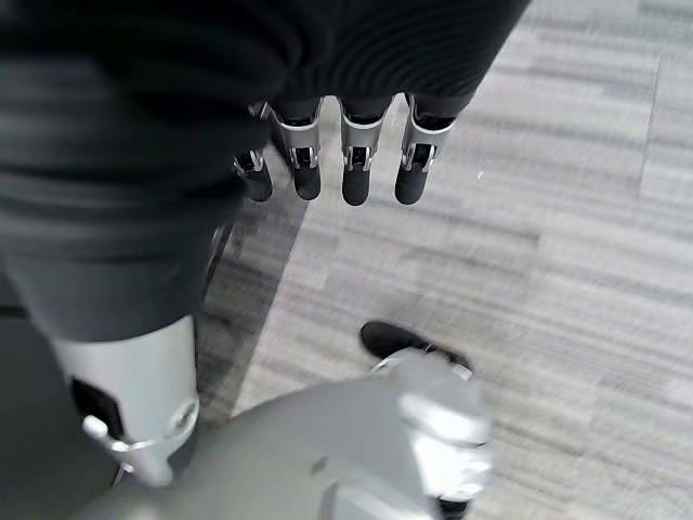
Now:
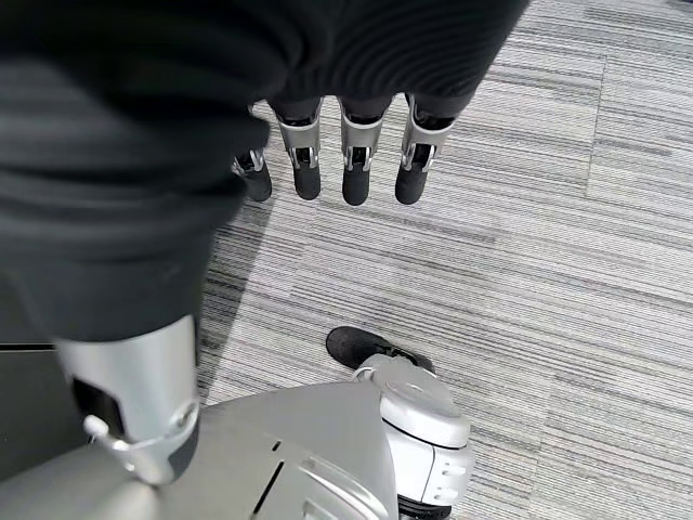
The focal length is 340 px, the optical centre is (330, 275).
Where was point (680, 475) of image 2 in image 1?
out of view
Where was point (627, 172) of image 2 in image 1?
[684, 174]
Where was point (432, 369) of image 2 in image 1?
[469, 368]
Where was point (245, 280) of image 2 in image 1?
[281, 269]
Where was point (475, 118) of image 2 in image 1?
[521, 115]
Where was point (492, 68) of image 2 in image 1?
[539, 65]
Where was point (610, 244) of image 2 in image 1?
[663, 246]
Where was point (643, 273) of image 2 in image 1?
out of view
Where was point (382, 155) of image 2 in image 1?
hidden
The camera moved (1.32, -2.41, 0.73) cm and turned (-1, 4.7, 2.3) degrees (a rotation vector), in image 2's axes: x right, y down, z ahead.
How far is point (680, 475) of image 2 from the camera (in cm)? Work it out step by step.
Match in image 1: out of view, so can't triangulate
Estimated depth ~ 48.0 cm
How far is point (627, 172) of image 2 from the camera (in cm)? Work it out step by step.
Match in image 1: (684, 174)
Lens distortion: small
With the camera's turn undone = (684, 174) rotated by (1, -4.7, -2.3) degrees = (628, 163)
Disparity in y = 163 - 172 = -9 px, too small to triangulate
Estimated depth ~ 57.8 cm
